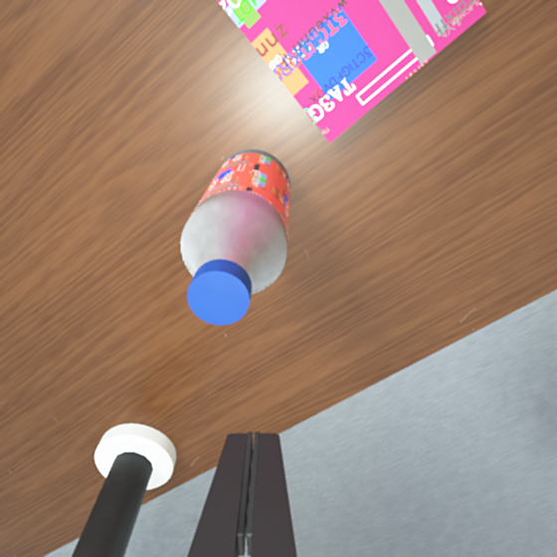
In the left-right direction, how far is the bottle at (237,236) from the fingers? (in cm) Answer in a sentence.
The arm's lateral step to align the jaws with the bottle at (237,236) is 1.6 centimetres left.
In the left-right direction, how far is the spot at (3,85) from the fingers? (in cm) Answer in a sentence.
The arm's lateral step to align the jaws with the spot at (3,85) is 21.1 centimetres left.
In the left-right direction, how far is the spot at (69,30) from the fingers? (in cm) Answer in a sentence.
The arm's lateral step to align the jaws with the spot at (69,30) is 15.1 centimetres left.
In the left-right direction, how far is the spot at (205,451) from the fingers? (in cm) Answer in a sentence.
The arm's lateral step to align the jaws with the spot at (205,451) is 8.3 centimetres left.
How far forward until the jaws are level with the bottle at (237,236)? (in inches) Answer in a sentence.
Looking down the gripper's axis, the fingertips are behind the bottle at (237,236) by 4.7 inches.
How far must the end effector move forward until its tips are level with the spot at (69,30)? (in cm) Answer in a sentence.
Measured along the approach axis, the fingertips are short of the spot at (69,30) by 27.2 centimetres.
